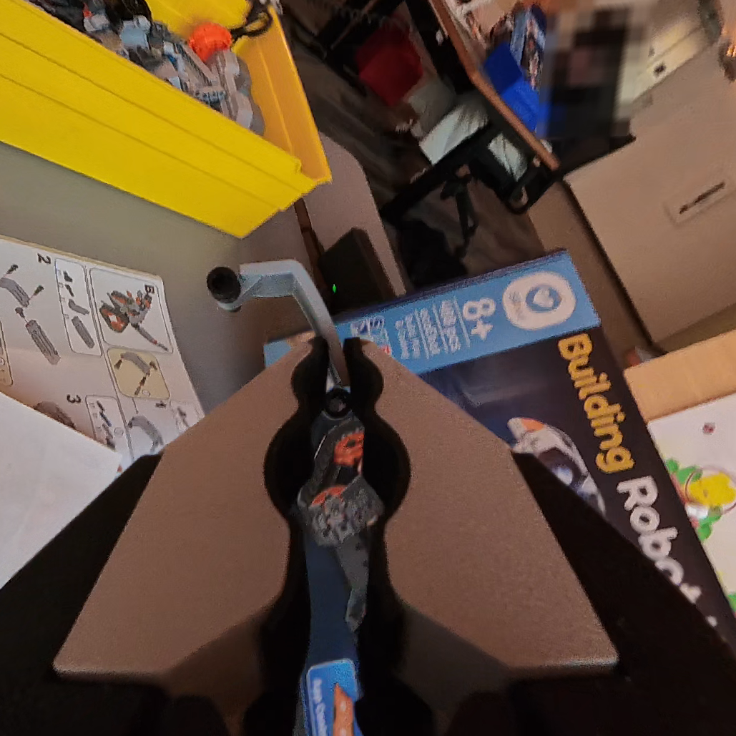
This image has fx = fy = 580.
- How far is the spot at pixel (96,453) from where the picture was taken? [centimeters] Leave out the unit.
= 28.3
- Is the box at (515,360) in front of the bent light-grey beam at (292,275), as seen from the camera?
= no
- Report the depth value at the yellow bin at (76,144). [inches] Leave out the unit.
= 14.9
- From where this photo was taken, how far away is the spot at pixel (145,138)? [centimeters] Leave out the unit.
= 38.8
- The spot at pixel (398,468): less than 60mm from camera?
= no
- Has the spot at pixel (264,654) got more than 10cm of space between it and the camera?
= no
